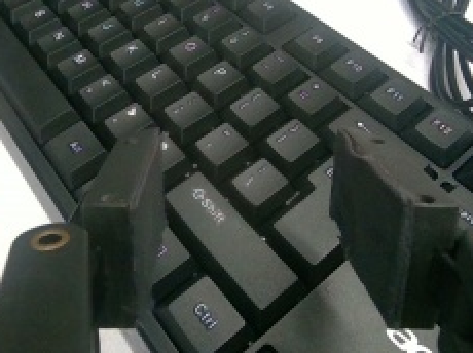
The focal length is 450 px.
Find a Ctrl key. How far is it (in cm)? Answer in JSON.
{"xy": [202, 321], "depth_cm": 11.7}
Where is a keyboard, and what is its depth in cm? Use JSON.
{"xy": [118, 33], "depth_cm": 18.5}
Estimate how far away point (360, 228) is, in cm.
8.6
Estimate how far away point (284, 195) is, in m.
0.139
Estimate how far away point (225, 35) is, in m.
0.184
